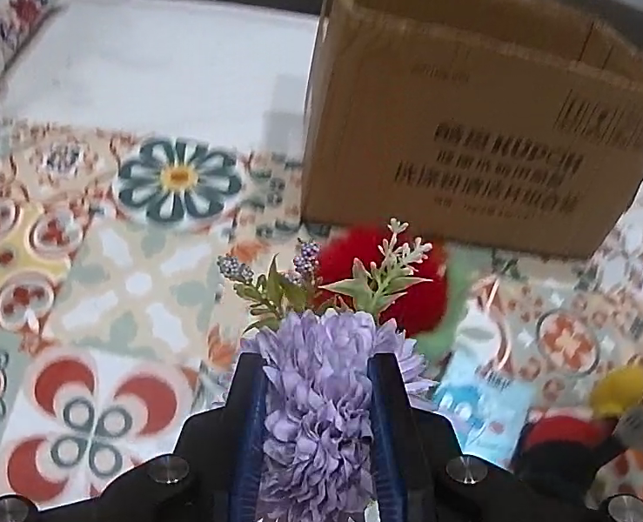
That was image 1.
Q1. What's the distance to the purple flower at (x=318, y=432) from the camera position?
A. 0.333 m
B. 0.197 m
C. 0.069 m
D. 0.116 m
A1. D

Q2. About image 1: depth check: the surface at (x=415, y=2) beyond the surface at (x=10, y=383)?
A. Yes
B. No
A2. A

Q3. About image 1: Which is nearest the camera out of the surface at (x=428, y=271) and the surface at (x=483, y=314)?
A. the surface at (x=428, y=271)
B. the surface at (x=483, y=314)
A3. A

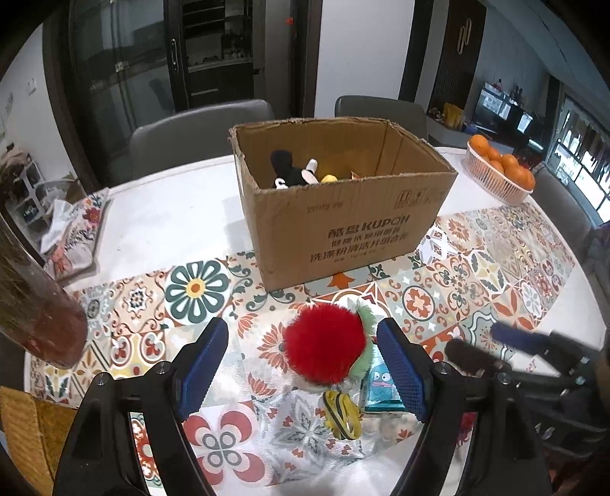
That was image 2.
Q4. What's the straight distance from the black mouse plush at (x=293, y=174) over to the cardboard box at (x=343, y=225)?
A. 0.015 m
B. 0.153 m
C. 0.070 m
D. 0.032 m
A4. C

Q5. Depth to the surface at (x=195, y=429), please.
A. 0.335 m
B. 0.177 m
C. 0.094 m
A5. B

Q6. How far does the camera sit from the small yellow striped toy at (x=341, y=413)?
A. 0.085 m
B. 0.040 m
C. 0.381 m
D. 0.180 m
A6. D

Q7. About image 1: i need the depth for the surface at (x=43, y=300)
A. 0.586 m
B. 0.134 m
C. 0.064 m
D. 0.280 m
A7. D

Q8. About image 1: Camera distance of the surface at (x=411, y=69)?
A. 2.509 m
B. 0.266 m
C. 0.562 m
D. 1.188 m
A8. B

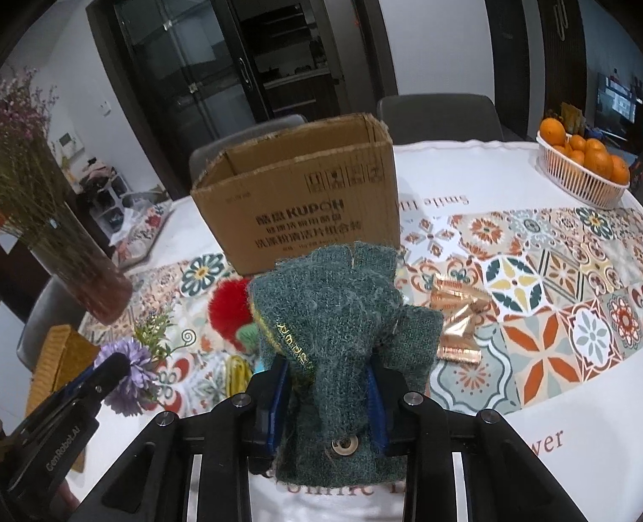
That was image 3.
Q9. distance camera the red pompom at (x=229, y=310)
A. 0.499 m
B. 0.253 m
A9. B

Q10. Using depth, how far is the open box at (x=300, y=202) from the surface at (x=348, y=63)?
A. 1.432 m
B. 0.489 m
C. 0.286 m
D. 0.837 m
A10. A

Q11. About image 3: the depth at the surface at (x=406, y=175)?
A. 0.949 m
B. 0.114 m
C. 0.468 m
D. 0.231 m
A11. C

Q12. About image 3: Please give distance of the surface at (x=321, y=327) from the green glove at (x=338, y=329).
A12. 0.007 m

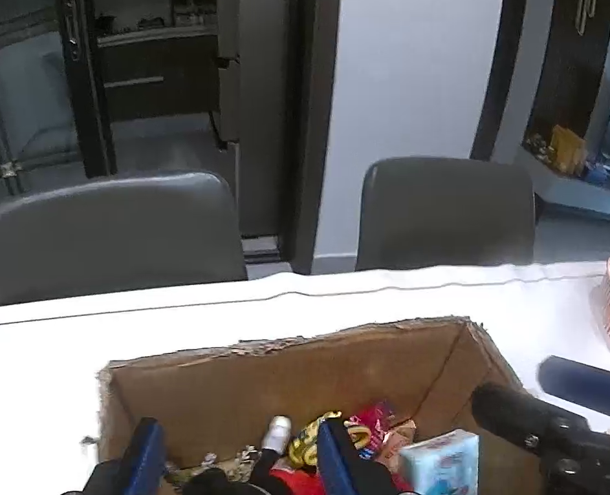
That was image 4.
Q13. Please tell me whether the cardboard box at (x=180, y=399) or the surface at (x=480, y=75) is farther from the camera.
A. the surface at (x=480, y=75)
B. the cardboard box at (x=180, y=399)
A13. A

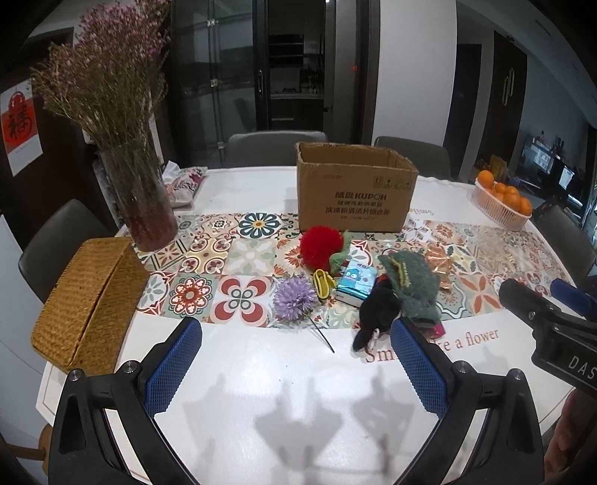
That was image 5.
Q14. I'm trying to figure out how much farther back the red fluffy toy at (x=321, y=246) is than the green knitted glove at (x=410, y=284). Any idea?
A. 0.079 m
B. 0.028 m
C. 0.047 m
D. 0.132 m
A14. A

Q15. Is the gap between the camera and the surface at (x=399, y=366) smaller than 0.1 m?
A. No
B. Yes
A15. A

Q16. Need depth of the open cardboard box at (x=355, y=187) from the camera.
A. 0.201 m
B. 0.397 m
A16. B

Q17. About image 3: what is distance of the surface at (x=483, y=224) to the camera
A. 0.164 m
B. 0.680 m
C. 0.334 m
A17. C

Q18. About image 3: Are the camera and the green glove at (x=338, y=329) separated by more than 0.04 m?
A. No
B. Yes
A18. B

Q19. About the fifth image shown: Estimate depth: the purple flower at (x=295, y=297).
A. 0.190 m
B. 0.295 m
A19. B

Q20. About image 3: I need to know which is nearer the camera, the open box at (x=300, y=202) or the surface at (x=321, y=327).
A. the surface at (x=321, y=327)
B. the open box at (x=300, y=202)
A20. A

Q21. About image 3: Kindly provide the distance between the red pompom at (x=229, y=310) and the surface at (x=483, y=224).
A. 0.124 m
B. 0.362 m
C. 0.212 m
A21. B

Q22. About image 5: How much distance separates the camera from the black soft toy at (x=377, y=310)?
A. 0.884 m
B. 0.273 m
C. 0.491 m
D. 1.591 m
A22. B

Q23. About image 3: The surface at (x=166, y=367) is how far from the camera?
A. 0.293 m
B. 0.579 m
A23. A

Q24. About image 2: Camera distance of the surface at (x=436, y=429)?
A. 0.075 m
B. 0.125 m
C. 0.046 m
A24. C

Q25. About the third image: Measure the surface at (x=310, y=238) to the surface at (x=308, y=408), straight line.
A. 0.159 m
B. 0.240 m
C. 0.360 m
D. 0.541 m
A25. B

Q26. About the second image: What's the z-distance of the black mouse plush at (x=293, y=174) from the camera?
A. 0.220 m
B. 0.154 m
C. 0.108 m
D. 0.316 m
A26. A

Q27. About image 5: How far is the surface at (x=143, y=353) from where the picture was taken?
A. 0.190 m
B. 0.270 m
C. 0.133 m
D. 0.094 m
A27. B

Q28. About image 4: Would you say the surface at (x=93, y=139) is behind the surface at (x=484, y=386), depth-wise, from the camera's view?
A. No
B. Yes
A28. B

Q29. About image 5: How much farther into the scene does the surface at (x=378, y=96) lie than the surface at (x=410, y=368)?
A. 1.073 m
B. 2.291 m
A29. A

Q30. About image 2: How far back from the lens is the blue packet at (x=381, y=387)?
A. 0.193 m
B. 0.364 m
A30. A

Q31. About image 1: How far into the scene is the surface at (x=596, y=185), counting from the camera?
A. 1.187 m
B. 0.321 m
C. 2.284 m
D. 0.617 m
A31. B

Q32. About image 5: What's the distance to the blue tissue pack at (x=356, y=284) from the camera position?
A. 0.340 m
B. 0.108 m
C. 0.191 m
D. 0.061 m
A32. A

